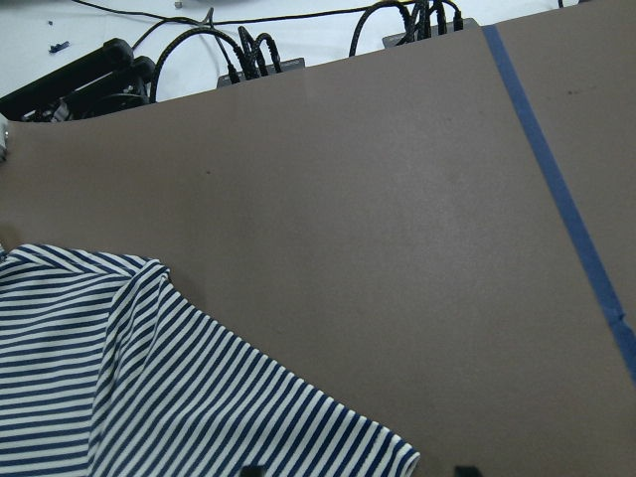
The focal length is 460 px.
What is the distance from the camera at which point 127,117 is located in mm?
357

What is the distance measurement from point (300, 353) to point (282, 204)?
9.7 centimetres

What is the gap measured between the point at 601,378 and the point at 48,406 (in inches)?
11.67

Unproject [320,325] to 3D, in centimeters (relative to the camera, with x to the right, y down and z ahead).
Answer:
(0.1, 5.0, 25.8)

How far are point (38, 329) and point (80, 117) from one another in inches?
10.64

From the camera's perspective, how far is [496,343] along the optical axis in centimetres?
23.8

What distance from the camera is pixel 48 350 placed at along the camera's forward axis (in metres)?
0.278

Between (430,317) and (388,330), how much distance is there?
0.079 ft

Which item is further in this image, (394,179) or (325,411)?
(394,179)

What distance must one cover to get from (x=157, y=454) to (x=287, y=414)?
0.235 ft

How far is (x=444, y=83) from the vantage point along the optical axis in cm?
32.1

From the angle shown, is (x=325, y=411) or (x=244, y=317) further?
(x=244, y=317)

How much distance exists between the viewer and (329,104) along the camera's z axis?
0.329 meters

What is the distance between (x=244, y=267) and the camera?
11.13 inches

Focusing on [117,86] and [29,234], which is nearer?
[29,234]

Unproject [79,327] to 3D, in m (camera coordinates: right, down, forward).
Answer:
(-0.146, 0.055, 0.279)

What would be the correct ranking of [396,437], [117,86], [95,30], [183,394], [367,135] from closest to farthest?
[396,437]
[183,394]
[367,135]
[117,86]
[95,30]

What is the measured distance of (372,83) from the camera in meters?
0.332

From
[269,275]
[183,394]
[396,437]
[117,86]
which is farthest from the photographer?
[117,86]

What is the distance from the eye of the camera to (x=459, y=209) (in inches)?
10.86

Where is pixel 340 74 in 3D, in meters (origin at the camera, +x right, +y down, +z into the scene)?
(0.016, -0.121, 0.341)

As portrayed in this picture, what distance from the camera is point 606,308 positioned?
0.237 meters

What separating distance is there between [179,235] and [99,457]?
0.441ft
